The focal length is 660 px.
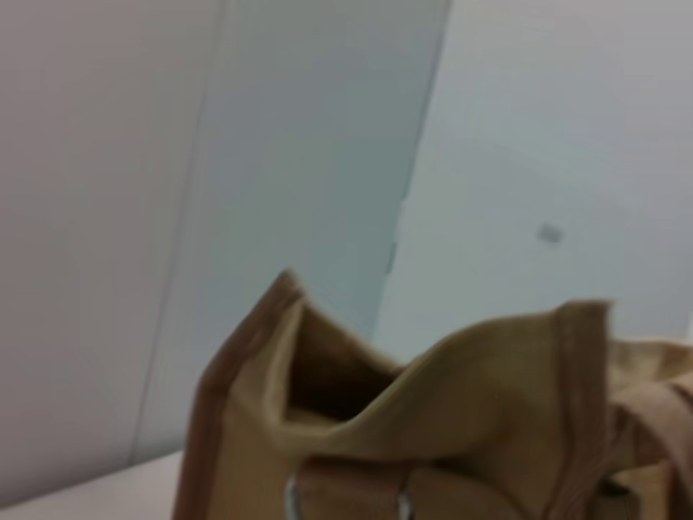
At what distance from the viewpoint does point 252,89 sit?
57.9 centimetres

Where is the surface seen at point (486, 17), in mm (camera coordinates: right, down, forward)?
(189, -315, 853)

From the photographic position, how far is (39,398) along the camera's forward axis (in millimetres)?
474

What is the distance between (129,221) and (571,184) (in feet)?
1.929

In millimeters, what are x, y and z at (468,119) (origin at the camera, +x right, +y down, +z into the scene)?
(168, -187, 861)

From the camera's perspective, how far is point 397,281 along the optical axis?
878 mm

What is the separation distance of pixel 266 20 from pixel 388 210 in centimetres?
33.9

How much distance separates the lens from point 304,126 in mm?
663

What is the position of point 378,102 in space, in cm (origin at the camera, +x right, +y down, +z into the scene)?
(4.6, -18.9, 77.5)

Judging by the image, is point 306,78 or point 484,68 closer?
point 306,78

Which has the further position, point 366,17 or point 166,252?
point 366,17

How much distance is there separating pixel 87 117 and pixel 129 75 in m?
0.045

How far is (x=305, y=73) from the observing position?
2.106 feet

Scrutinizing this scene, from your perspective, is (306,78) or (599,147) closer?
(306,78)

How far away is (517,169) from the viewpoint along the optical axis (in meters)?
0.862

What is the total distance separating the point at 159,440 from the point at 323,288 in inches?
10.46

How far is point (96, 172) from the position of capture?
18.12 inches

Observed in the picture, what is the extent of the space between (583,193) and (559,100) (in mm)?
124

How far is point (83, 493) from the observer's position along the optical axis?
1.672 feet

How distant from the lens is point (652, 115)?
85.4 cm

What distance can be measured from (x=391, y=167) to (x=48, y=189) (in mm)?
483

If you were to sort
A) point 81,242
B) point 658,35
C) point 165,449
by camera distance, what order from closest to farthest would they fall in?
1. point 81,242
2. point 165,449
3. point 658,35

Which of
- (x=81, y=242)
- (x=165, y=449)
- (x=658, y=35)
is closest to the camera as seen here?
(x=81, y=242)
